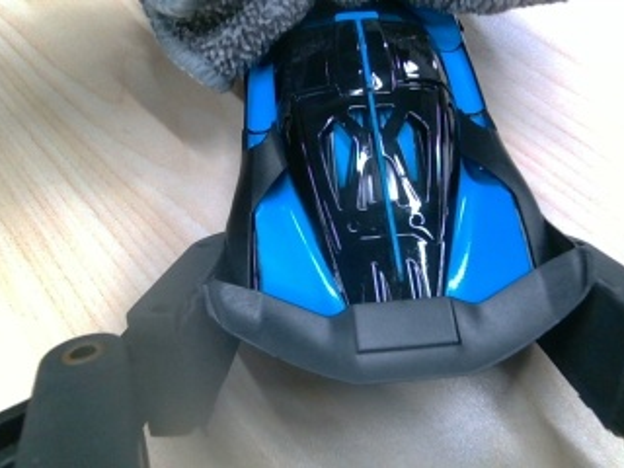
[INFO] viewer distance to the surface at [270, 59]: 10.0 centimeters
[INFO] viewer distance to the cloth near [229, 32]: 9.7 centimeters
[INFO] viewer distance to the car near [383, 164]: 7.6 centimeters
